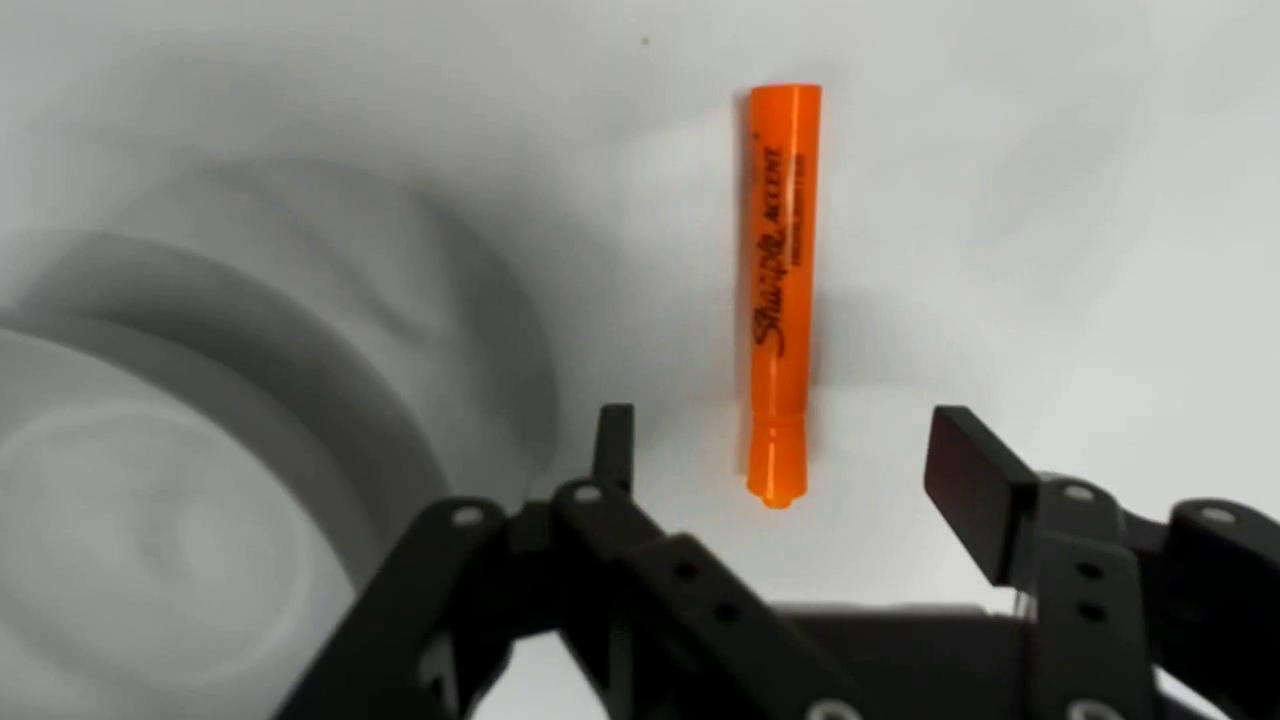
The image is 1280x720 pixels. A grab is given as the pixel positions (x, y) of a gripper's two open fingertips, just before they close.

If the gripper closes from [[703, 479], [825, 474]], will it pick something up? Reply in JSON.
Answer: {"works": false, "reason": "off_balance"}

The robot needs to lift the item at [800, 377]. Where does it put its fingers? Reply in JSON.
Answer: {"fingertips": [[709, 312], [839, 305]]}

